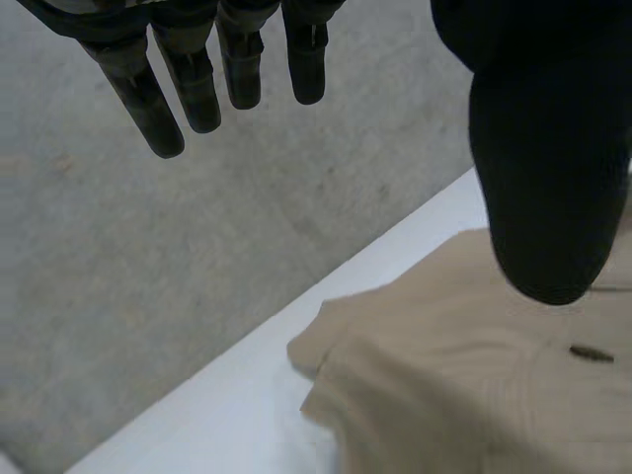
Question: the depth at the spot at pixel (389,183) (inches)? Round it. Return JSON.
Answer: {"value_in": 32}

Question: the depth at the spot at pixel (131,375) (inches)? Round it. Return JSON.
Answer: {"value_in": 26}

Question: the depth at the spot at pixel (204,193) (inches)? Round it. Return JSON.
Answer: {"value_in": 27}

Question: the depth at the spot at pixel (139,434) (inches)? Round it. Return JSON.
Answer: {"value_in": 23}

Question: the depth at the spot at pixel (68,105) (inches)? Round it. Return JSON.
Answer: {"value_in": 24}

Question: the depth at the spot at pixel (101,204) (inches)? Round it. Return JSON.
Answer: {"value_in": 25}

